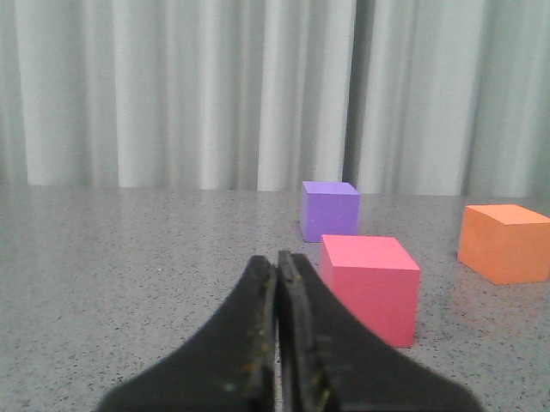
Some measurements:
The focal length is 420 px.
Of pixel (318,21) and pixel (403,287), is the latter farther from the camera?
No
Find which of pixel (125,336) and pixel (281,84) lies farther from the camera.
Pixel (281,84)
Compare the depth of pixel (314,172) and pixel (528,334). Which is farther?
Pixel (314,172)
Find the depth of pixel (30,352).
About 27.6 centimetres
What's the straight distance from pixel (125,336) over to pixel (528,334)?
About 29.6 centimetres
